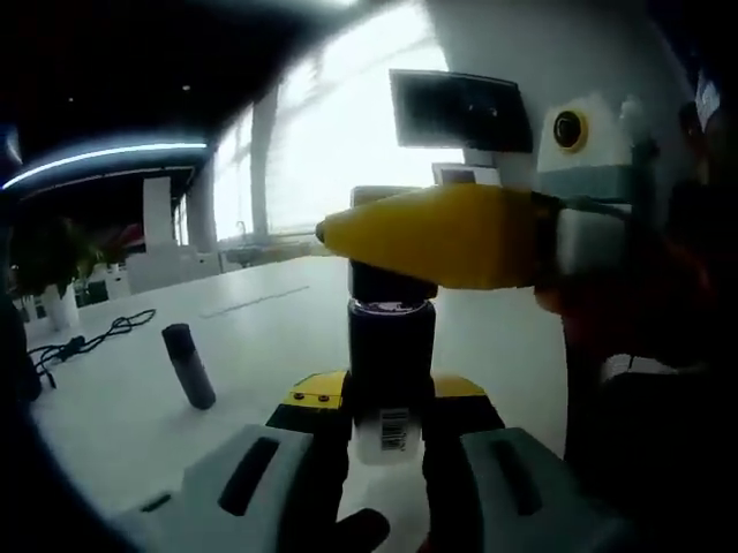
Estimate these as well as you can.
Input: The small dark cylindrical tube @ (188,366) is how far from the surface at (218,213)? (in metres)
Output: That's roughly 4.172 m.
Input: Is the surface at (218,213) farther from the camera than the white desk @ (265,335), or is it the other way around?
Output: The surface at (218,213) is the more distant one.
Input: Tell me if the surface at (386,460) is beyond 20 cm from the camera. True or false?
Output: False
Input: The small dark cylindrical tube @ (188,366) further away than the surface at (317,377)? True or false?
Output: True
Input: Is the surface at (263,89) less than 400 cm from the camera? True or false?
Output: True
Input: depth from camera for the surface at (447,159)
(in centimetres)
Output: Estimated at 118.0 cm.
